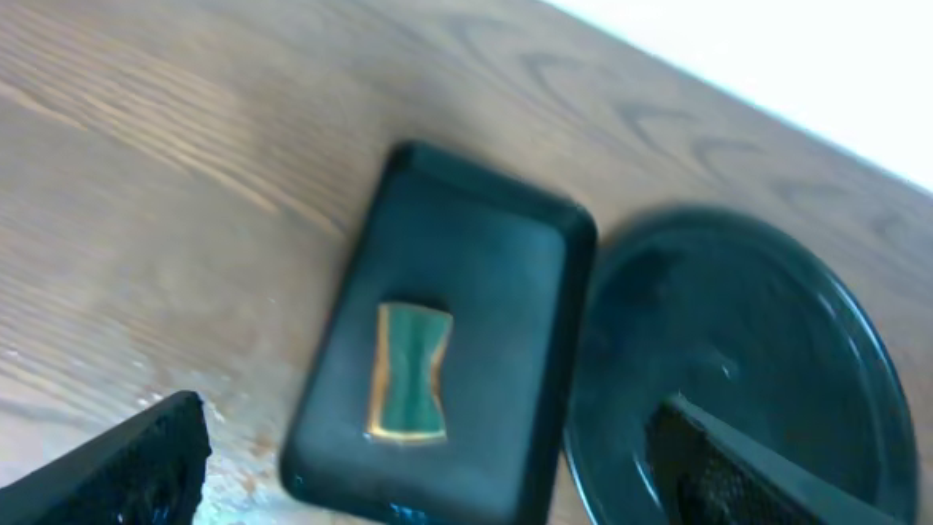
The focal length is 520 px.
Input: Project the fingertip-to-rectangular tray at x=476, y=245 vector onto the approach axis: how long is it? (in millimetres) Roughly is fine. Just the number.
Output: 322
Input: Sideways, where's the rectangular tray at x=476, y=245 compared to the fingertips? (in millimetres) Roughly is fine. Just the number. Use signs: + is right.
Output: 39
